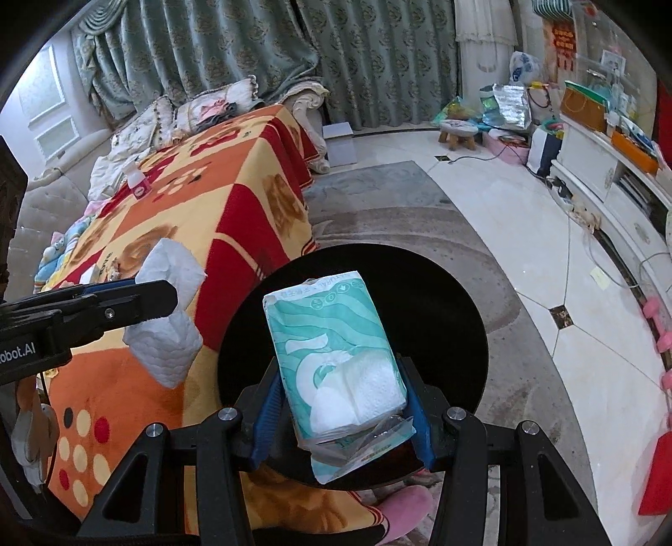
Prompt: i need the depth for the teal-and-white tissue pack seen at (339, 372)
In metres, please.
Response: approx. 0.098 metres

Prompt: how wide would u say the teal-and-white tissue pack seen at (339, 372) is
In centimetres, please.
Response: approx. 4.6 centimetres

